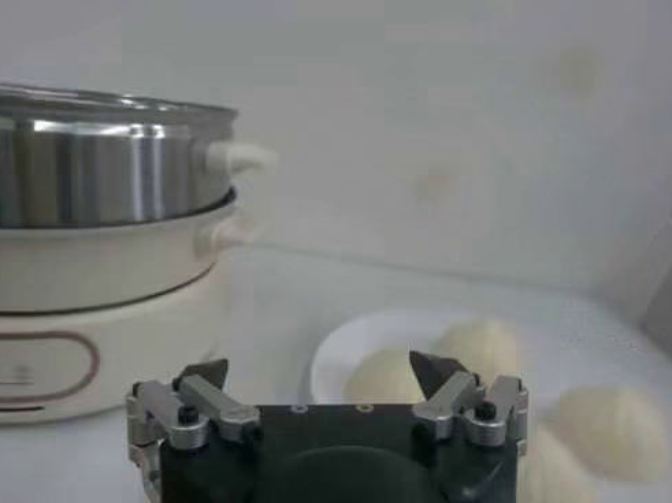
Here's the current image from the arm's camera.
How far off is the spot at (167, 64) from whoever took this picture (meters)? 0.67
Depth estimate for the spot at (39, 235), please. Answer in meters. 0.24
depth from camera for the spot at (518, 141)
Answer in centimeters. 66
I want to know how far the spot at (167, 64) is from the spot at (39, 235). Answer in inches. 20
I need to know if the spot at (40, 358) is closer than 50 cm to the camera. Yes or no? yes
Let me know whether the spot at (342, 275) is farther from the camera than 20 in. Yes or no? yes
